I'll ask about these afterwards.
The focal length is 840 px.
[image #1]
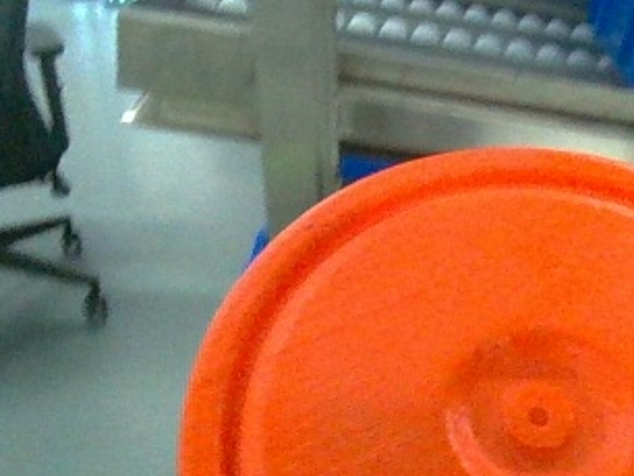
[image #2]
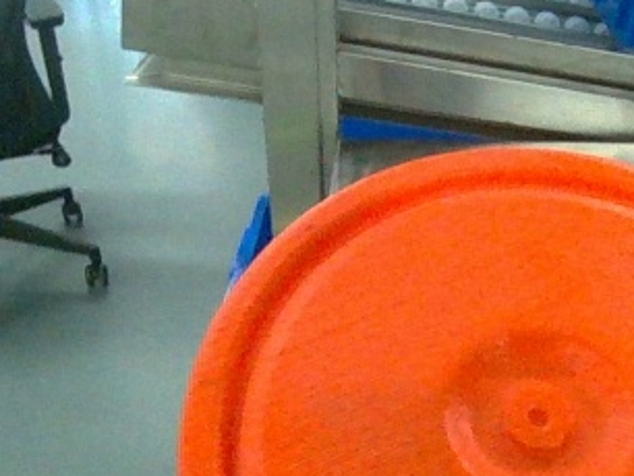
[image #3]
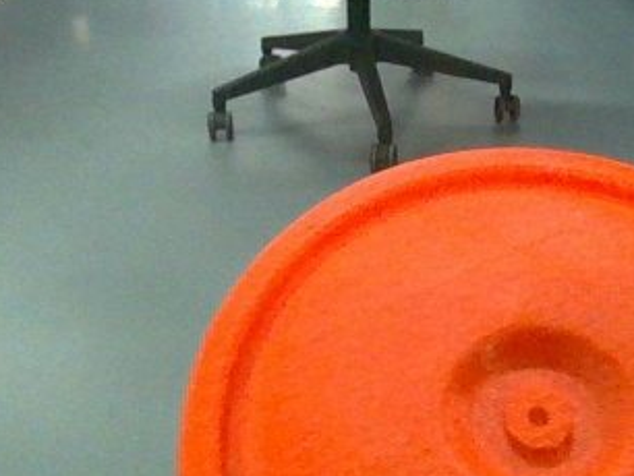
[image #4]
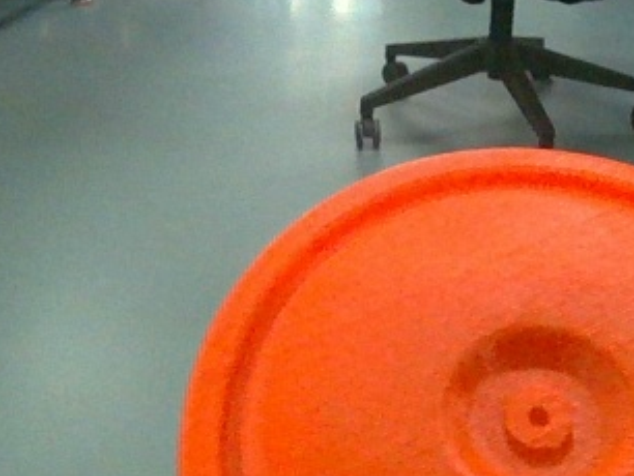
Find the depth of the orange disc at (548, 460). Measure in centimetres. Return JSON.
{"value_cm": 6.1}
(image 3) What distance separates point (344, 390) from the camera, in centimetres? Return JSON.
{"value_cm": 6.4}
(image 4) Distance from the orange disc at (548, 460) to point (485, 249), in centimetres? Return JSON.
{"value_cm": 1.7}
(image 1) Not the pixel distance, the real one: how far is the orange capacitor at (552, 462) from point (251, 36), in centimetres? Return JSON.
{"value_cm": 70.0}
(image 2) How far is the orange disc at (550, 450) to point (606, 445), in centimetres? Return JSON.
{"value_cm": 0.4}
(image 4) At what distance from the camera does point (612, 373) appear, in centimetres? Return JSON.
{"value_cm": 6.1}
